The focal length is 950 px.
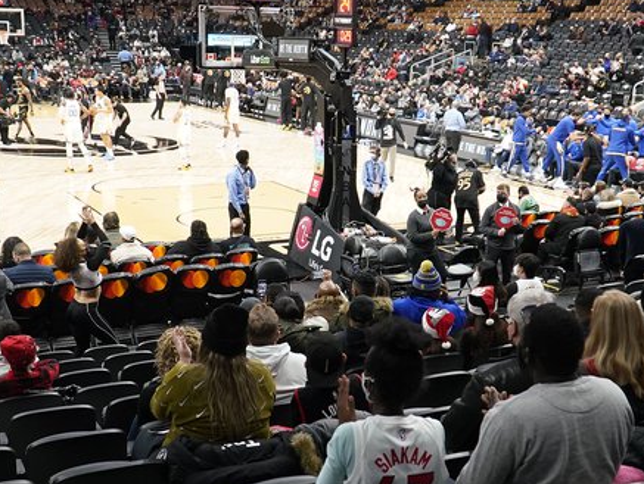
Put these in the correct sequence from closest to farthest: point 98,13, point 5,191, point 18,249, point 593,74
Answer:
1. point 18,249
2. point 5,191
3. point 593,74
4. point 98,13

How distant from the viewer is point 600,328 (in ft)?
13.1

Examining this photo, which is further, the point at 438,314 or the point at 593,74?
the point at 593,74

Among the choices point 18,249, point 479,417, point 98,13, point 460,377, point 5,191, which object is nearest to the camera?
point 479,417

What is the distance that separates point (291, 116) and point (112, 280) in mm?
20158

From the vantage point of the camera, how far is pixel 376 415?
321 centimetres

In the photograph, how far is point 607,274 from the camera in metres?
12.0

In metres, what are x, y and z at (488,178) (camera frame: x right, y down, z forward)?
(3.75, -1.43, 21.35)

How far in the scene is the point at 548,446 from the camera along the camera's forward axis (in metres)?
3.05

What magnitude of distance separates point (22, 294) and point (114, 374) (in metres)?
2.52

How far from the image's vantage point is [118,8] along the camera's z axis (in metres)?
49.6

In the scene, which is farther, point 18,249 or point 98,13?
point 98,13

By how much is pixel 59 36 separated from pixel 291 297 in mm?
41766

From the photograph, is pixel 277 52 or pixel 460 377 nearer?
pixel 460 377

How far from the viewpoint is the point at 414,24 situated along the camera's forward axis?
40.6 m

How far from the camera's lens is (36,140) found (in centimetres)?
2495

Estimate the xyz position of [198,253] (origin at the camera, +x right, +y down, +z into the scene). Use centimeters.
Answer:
(-144, 14, 1114)

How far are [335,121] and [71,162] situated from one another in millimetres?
9461

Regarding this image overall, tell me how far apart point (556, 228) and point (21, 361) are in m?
7.65

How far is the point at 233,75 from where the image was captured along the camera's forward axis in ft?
115

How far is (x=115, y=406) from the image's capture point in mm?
5576

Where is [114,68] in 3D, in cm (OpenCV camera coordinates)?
(-917, -767, 4280)

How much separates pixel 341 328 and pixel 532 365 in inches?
148
